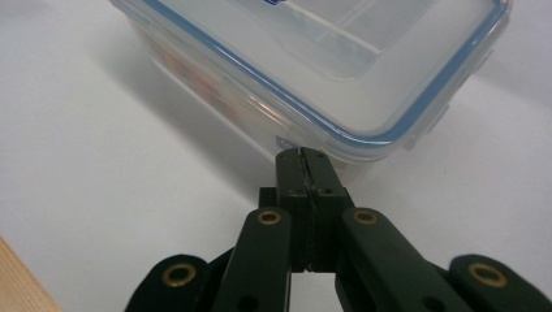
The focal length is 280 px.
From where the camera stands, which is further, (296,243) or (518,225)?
(518,225)

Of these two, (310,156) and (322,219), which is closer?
(322,219)

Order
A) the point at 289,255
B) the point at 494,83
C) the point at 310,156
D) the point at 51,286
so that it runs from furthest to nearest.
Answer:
the point at 494,83 > the point at 51,286 > the point at 310,156 > the point at 289,255

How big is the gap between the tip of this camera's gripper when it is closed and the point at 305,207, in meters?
0.034

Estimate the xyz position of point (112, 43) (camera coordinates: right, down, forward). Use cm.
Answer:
(-12.8, -8.9, 22.2)

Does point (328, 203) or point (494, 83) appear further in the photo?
point (494, 83)

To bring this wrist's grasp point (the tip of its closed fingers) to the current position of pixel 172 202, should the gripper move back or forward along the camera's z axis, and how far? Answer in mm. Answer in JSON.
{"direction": "forward", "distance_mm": 51}

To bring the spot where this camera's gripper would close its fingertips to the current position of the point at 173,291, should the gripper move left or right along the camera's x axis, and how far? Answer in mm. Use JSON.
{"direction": "left", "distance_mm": 27}

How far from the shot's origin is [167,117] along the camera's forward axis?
0.189 metres

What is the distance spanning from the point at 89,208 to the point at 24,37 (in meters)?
0.169

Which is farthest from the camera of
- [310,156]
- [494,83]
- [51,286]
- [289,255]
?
[494,83]

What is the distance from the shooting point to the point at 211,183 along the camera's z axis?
16.8cm

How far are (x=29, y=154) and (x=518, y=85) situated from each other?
0.328 metres

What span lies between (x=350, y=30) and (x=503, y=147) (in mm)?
133

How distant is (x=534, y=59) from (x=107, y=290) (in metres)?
0.314

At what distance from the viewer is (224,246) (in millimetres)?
152

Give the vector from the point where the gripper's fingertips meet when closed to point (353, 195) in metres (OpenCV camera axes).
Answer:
(0.036, 0.016, 0.050)

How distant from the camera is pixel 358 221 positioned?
0.070 m

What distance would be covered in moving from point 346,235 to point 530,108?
0.200 meters

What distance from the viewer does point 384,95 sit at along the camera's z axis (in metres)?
0.191

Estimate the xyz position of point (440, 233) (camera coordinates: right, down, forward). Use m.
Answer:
(0.089, 0.042, 0.152)

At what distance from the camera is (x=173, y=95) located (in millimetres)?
197

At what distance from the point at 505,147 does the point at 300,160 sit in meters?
0.151

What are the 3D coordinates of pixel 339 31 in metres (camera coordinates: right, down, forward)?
(0.050, -0.097, 0.220)

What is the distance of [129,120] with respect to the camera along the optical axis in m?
0.188

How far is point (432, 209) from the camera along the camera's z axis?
158mm

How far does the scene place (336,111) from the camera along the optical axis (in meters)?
0.187
